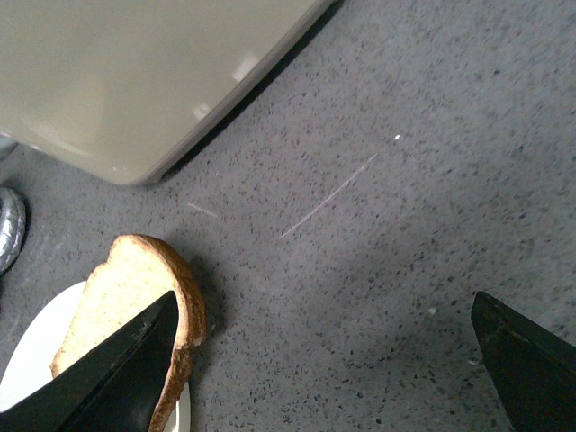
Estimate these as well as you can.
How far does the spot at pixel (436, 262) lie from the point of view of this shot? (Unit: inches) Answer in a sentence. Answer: Looking through the camera, the spot at pixel (436, 262) is about 6.8 in away.
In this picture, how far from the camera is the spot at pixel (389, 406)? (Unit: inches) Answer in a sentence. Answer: The spot at pixel (389, 406) appears at a camera distance of 6.5 in.
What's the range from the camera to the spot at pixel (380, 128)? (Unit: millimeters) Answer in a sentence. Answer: The spot at pixel (380, 128) appears at a camera distance of 211 mm.
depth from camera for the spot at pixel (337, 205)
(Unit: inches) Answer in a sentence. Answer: Seen from the camera, the spot at pixel (337, 205) lies at a depth of 8.2 in.
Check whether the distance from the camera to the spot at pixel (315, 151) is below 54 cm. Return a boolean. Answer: True
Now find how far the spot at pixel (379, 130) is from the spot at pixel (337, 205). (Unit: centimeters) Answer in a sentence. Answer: The estimated distance from the spot at pixel (379, 130) to the spot at pixel (337, 205) is 5.2 cm.
